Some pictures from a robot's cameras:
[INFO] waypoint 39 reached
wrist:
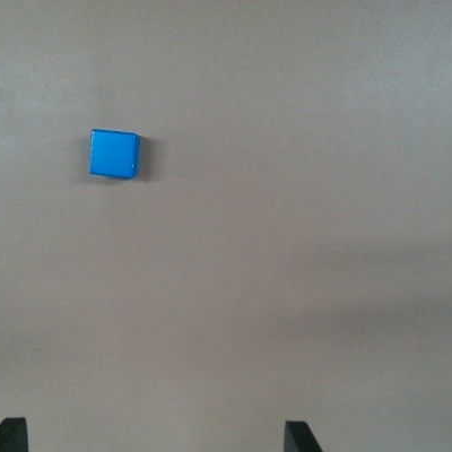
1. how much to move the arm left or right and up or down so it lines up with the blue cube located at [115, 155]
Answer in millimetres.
left: 68 millimeters and up: 152 millimeters
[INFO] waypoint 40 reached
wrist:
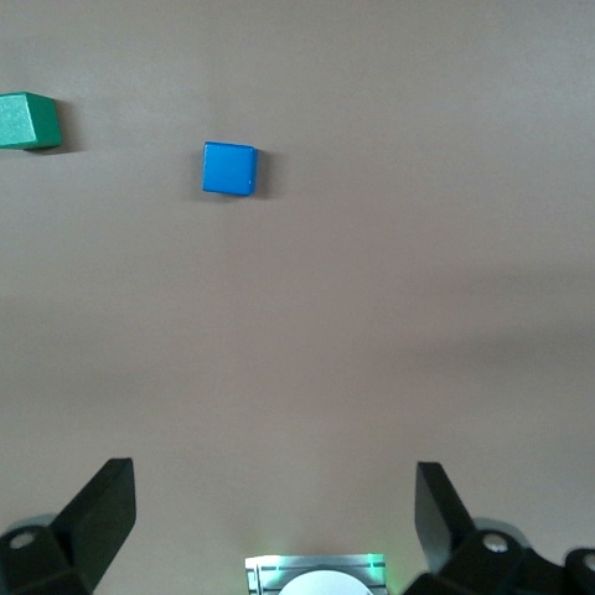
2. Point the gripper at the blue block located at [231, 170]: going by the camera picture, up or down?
up
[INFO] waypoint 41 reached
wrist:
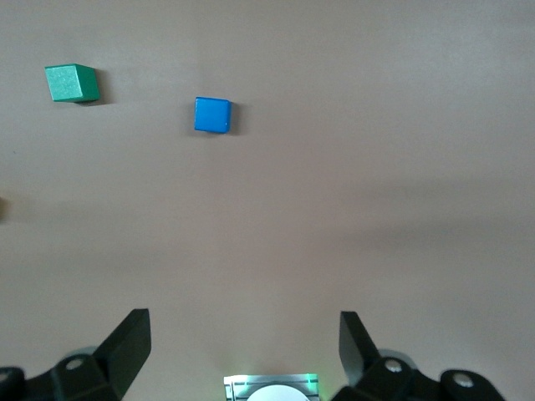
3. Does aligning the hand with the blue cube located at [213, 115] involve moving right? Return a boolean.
false
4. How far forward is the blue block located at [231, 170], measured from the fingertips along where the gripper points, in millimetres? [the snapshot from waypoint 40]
345 millimeters
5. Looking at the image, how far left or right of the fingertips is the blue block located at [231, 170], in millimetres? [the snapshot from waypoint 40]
left: 68 millimeters
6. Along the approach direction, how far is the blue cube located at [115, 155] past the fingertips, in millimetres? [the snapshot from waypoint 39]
344 millimeters
